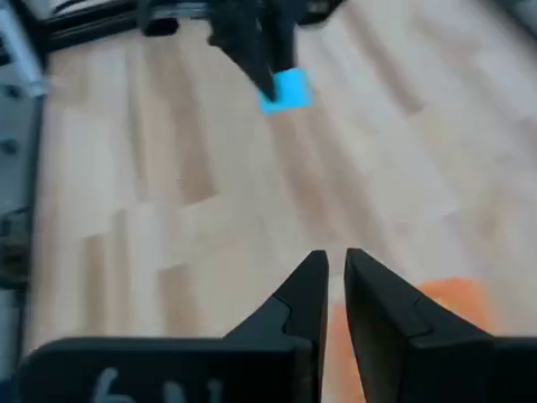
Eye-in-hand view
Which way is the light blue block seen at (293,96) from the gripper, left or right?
That's left.
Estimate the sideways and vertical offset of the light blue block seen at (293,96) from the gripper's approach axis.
Move the gripper 1.8 cm to the left and 3.4 cm up.
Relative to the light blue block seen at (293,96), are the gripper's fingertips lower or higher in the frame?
The gripper's fingertips are lower in the frame.
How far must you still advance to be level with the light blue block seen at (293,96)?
21.4 cm from the fingertips.
